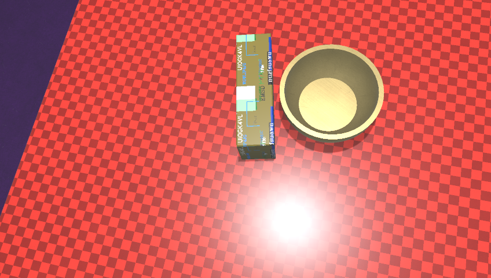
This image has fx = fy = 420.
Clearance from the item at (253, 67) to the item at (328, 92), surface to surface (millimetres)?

about 5 millimeters

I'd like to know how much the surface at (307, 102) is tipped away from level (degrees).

about 0°

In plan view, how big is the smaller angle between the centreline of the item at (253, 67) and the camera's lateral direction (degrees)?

about 90°

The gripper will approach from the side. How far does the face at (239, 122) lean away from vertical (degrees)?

about 87°

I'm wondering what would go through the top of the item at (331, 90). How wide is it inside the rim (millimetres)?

about 76 millimeters

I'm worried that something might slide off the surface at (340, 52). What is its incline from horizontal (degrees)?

about 86°

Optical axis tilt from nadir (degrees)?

about 18°

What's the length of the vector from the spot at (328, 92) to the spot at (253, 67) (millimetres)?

about 75 millimeters

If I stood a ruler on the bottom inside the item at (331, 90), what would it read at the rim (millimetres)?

about 30 millimeters

